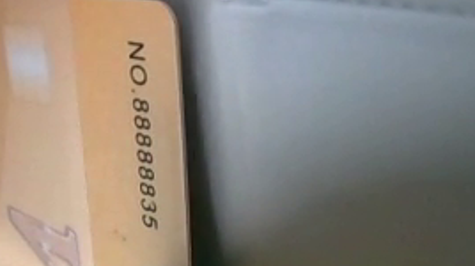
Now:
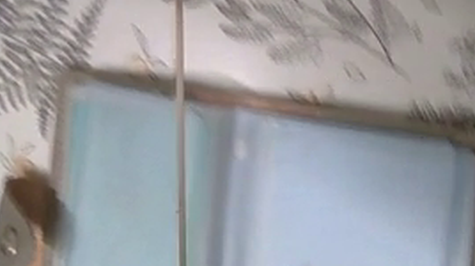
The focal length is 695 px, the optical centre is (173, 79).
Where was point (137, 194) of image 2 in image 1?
out of view
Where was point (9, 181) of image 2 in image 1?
out of view
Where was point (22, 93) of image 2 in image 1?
out of view
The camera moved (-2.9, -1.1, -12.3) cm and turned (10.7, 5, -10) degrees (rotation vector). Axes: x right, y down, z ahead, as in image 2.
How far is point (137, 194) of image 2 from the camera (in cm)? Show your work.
In image 1: out of view, so can't triangulate
Depth ~ 22.5 cm
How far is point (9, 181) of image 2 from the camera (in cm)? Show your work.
In image 1: out of view, so can't triangulate
Depth ~ 26.8 cm
